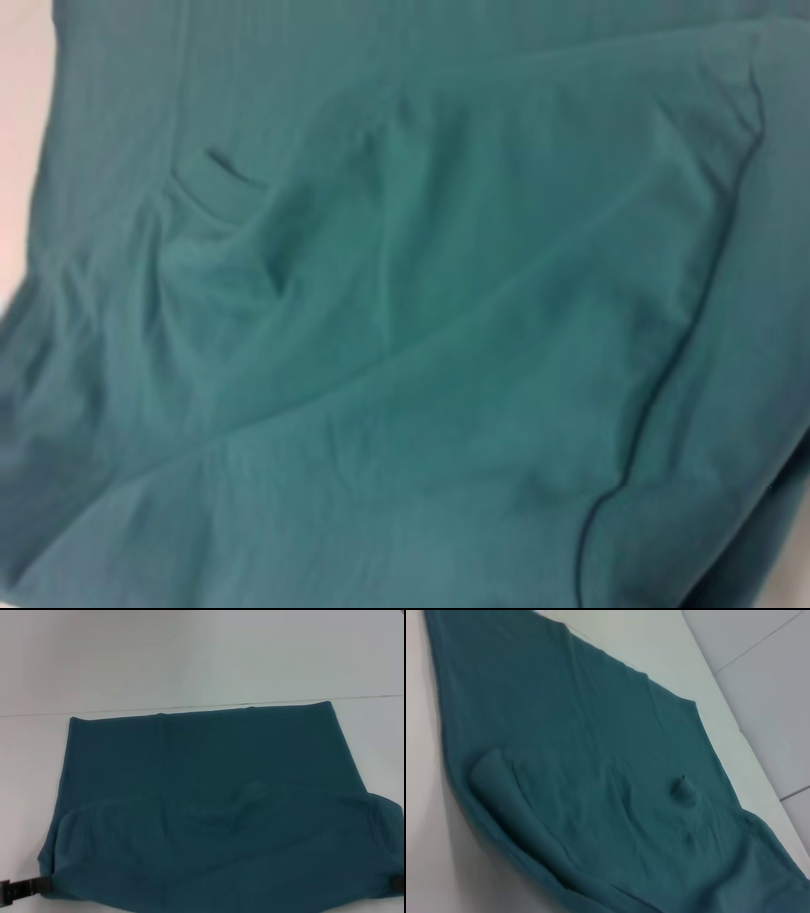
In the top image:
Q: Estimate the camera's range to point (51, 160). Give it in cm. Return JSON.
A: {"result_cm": 58.0}
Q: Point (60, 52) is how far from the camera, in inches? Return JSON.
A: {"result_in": 23.9}
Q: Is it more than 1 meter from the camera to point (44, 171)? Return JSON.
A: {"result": false}
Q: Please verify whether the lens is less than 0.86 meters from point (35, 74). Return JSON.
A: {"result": true}
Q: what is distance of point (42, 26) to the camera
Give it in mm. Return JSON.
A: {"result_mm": 653}
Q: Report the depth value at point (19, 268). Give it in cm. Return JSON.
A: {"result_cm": 58.4}
